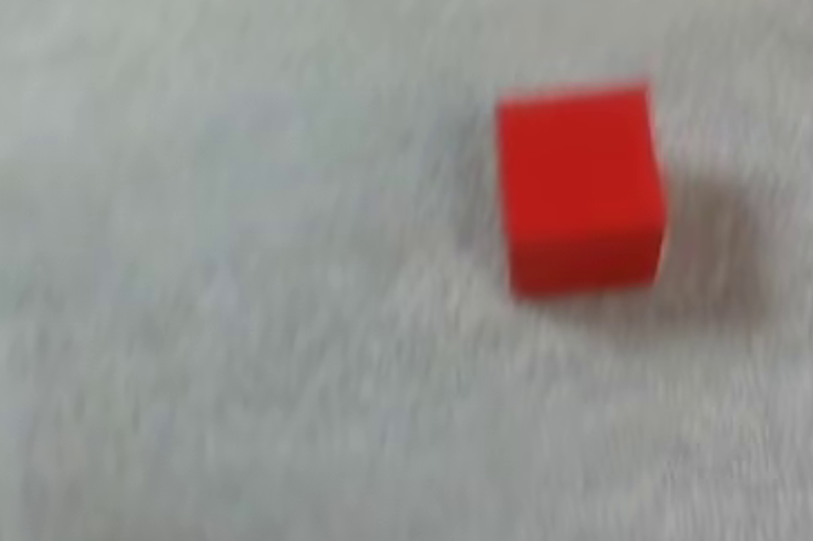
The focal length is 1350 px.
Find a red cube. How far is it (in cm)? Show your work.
Location: (584, 201)
Edge pixels: (570, 95), (592, 287)
Size in pixels = sqrt((592 - 570)^2 + (287 - 95)^2) = 193 px
Actual size ≈ 5.1 cm
Distance from the camera = focal length * actual size / size in pixels = 1350 * 5.1 / 193 = 35.7 cm
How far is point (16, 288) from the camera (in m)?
0.388
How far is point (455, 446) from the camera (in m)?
0.357
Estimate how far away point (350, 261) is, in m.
0.377
